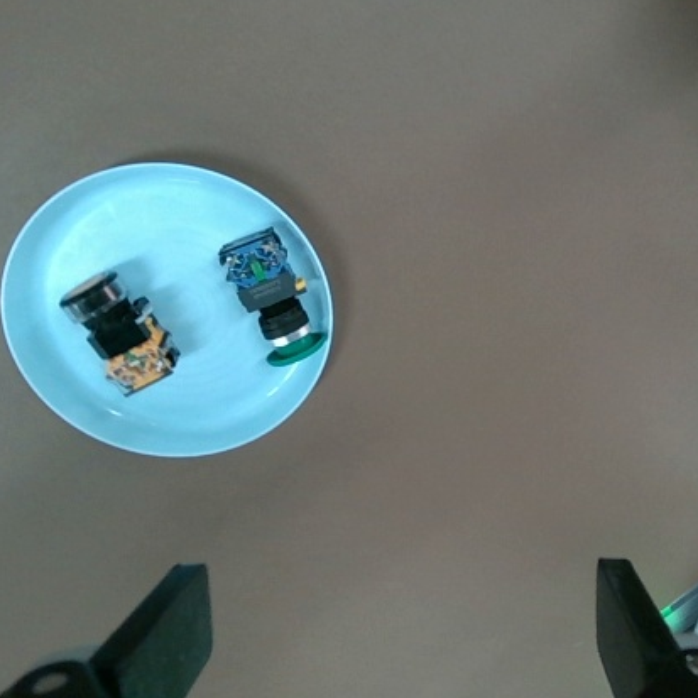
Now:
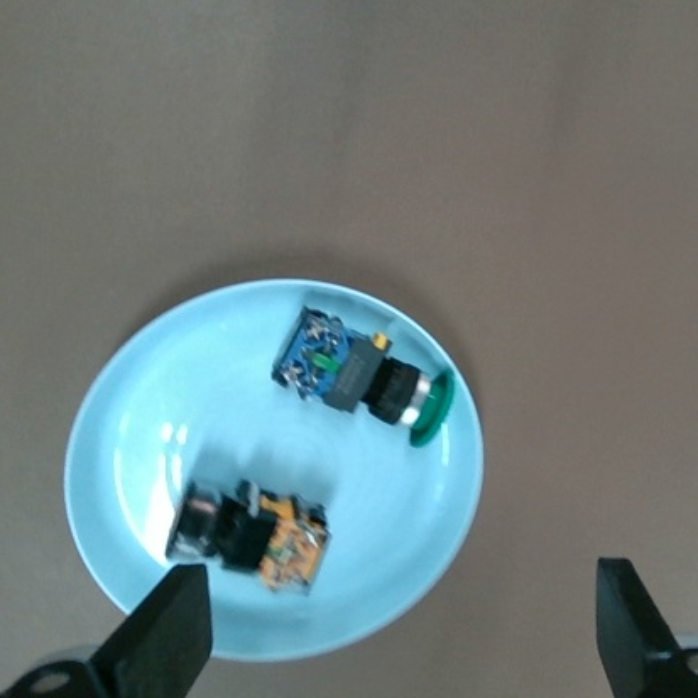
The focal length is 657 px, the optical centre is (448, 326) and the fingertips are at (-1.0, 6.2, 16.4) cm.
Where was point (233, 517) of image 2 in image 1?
[123, 315]
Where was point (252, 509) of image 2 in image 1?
[139, 320]
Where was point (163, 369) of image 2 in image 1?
[155, 192]
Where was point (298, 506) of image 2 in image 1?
[166, 340]
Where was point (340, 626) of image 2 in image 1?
[127, 435]
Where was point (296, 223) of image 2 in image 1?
[307, 176]
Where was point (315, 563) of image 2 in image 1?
[147, 382]
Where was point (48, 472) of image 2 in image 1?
[26, 195]
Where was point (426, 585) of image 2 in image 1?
[205, 453]
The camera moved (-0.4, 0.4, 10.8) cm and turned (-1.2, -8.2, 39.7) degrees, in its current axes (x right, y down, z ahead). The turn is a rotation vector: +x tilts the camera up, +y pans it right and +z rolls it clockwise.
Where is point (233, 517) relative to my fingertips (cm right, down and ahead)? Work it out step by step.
In image 1: (123, 315)
Lens distortion: small
Without the rotation = (123, 315) rotated by (1.2, 8.2, -39.7) degrees = (285, 471)
Shift in x = 285 - 233 = 52 px
Pixels from centre = 285 - 448 = -163 px
Depth = (focal length · move right - pixels from centre · move ahead) / shift = (657 · (-0.4) - (-163) · 10.8) / 52 = (-262.8 - (-1760.4)) / 52 = 1497.6 / 52 = 28.8 cm
Right of the camera = (x - centre x) · depth / focal length = (233 - 448) · 28.8 / 657 = -9.4 cm
Down from the camera = (y - centre y) · depth / focal length = (517 - 326) · 28.8 / 657 = 8.4 cm
Offset = (right, down, depth) - fingertips = (-9.4, 8.4, 28.8) - (-1.0, 6.2, 16.4) = (-8.4, 2.2, 12.4) cm
If I closed now, would that point be between the fingertips? no
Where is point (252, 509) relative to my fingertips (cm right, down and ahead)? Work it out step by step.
In image 1: (139, 320)
Lens distortion: small
Without the rotation = (139, 320) rotated by (1.2, 8.2, -39.7) degrees = (299, 466)
Shift in x = 299 - 252 = 47 px
Pixels from centre = 299 - 448 = -149 px
Depth = (focal length · move right - pixels from centre · move ahead) / shift = (657 · (-0.4) - (-149) · 10.8) / 47 = (-262.8 - (-1609.2)) / 47 = 1346.4 / 47 = 28.6 cm
Right of the camera = (x - centre x) · depth / focal length = (252 - 448) · 28.6 / 657 = -8.5 cm
Down from the camera = (y - centre y) · depth / focal length = (509 - 326) · 28.6 / 657 = 8.0 cm
Offset = (right, down, depth) - fingertips = (-8.5, 8.0, 28.6) - (-1.0, 6.2, 16.4) = (-7.5, 1.8, 12.2) cm
If I closed now, would that point be between the fingertips? no
